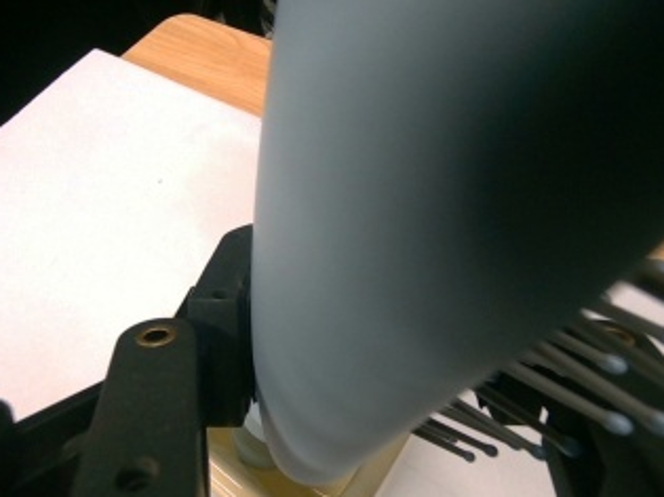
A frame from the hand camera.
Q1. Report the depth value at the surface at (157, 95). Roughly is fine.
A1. That's 37 cm.

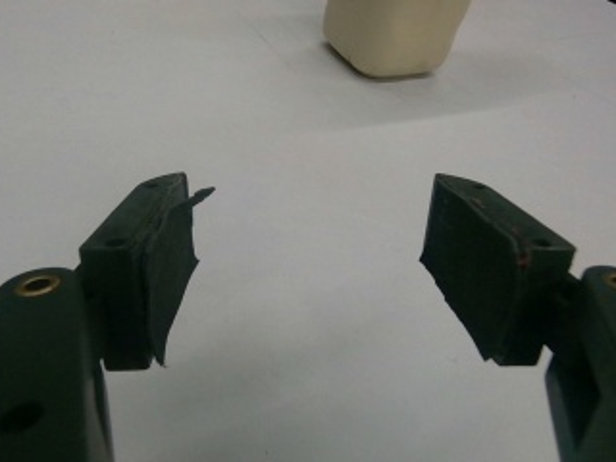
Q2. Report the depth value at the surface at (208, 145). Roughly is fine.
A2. That's 22 cm.

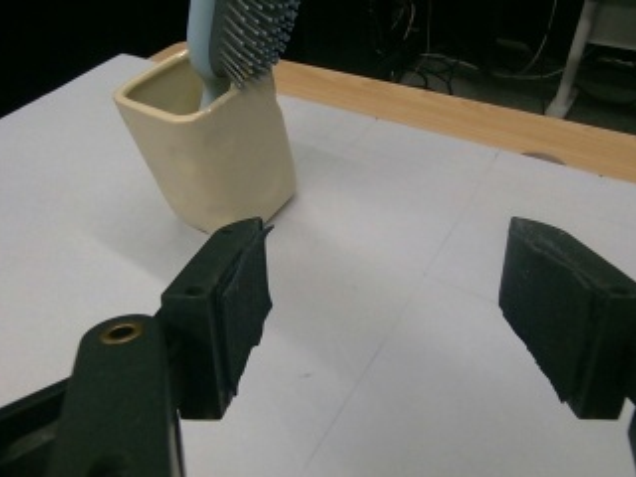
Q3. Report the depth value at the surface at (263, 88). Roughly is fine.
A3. That's 27 cm.

